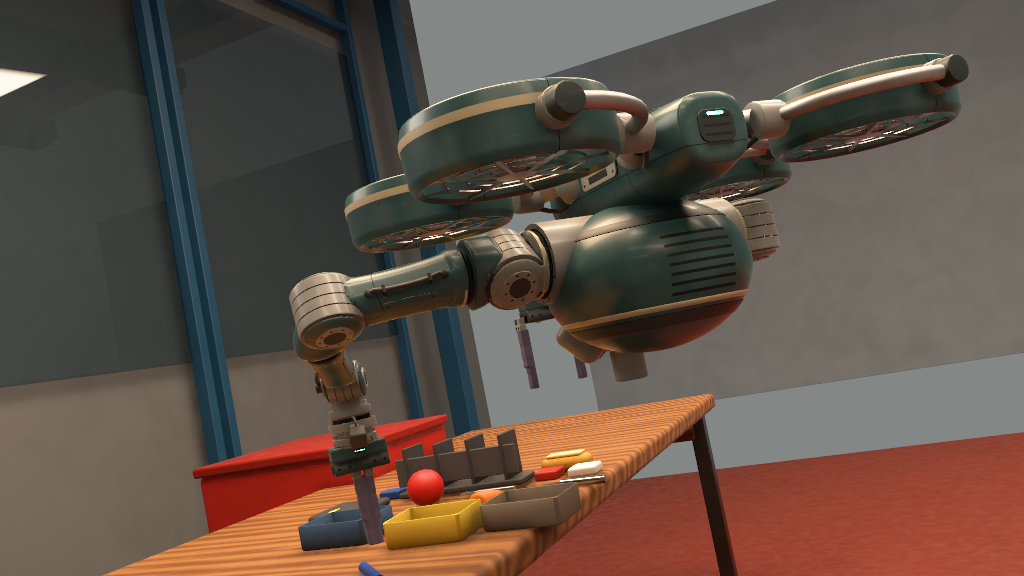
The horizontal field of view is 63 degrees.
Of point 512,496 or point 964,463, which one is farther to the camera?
point 964,463

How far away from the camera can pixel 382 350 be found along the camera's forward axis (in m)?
5.348

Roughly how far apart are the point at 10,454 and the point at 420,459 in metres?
1.980

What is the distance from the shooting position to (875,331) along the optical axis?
886.0 centimetres

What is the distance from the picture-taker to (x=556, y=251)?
1093mm

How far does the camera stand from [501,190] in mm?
1017

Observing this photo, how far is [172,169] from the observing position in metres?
3.853

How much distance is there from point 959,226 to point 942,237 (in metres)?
0.188

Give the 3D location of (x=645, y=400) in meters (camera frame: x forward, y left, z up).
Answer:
(9.836, -1.565, -1.319)

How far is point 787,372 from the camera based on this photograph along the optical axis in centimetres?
921.2

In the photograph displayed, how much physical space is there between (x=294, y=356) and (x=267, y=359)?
22.1 cm

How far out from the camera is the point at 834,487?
4382 millimetres

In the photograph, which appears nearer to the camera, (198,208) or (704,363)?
(198,208)

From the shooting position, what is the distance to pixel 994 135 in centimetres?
840.9

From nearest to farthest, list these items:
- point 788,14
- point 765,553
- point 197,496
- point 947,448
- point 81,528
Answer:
point 81,528 < point 765,553 < point 197,496 < point 947,448 < point 788,14

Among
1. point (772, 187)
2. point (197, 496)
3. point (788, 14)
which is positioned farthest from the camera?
point (788, 14)

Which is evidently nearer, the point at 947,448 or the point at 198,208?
the point at 198,208

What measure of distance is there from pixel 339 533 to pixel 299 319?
1.967ft

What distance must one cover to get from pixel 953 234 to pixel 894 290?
0.792 m

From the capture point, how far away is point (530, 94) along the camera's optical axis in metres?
0.801

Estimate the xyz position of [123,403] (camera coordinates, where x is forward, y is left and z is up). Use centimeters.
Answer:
(347.2, 160.8, -47.8)

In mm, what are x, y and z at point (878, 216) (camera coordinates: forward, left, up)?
(8834, -3858, 753)

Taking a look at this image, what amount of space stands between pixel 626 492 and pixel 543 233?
14.662 feet
